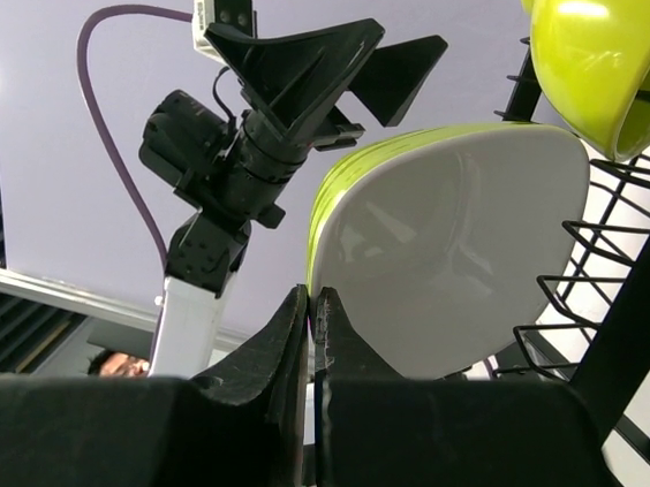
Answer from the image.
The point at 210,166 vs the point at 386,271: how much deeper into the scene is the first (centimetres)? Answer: 22.1
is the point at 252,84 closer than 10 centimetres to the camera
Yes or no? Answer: no
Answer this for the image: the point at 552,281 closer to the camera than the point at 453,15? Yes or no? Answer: yes
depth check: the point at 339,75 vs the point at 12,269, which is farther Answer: point at 12,269
